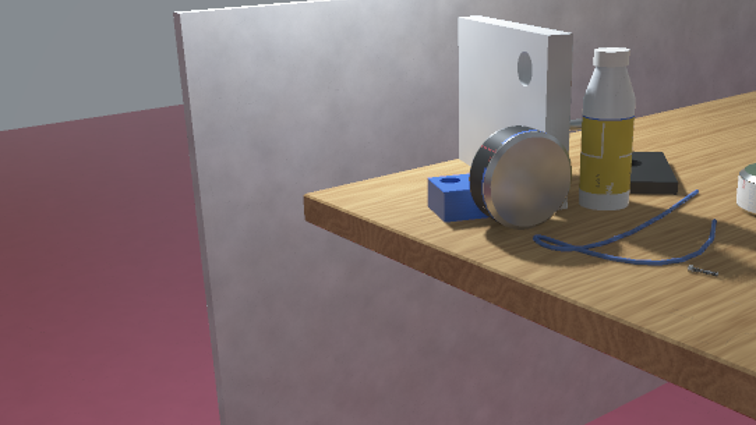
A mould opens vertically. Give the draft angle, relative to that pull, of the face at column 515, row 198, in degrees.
0 degrees
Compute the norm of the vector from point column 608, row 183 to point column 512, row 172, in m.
0.112 meters
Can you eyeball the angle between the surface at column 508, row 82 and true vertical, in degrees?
0 degrees
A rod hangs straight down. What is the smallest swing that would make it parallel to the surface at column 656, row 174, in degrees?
89 degrees
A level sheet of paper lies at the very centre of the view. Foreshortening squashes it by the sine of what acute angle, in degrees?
18 degrees
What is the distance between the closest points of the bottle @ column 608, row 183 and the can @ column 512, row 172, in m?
0.035 meters
